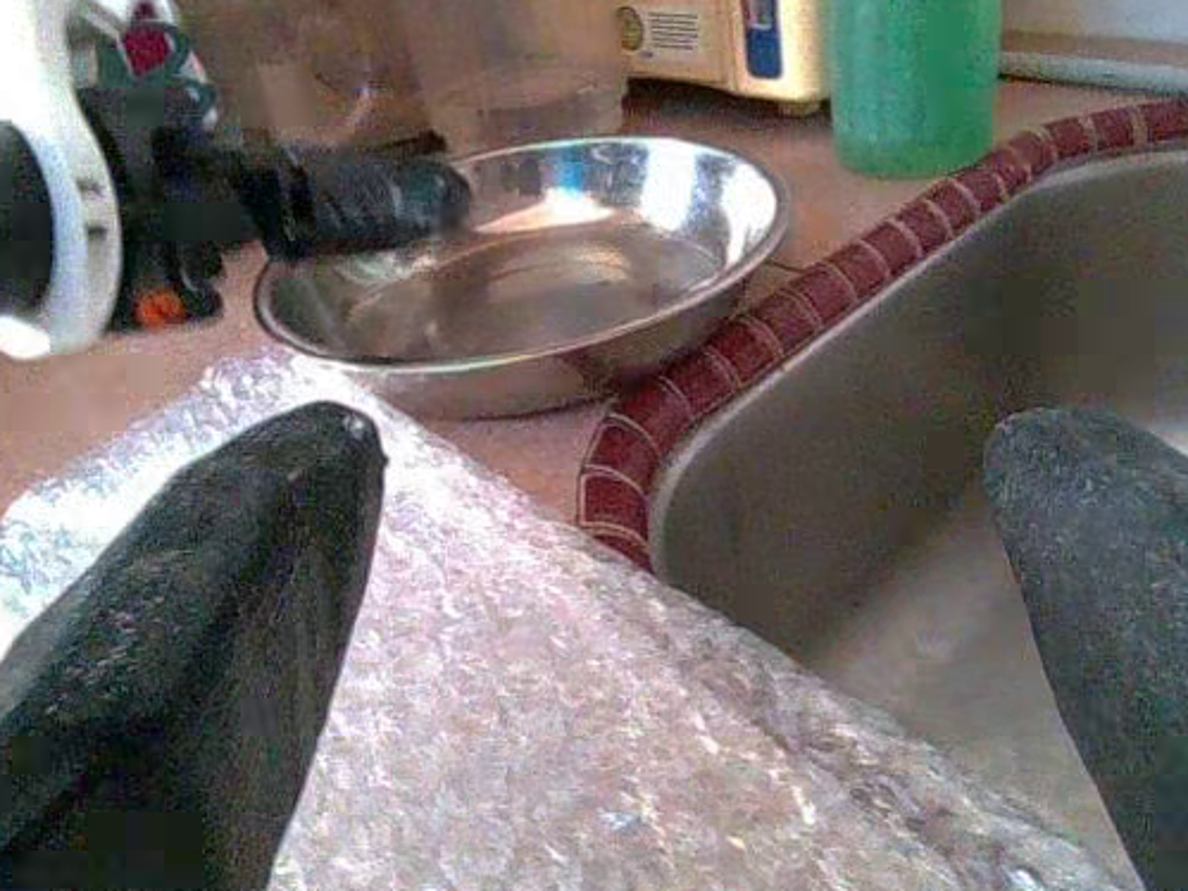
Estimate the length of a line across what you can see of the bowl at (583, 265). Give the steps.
Physical size: about 14.6 cm
Edges: (271, 335), (787, 220)
Size in the image = sqrt((787 - 271)^2 + (335 - 220)^2) = 529 px
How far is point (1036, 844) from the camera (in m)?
0.12
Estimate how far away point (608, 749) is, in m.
0.14
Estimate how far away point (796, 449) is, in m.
0.29
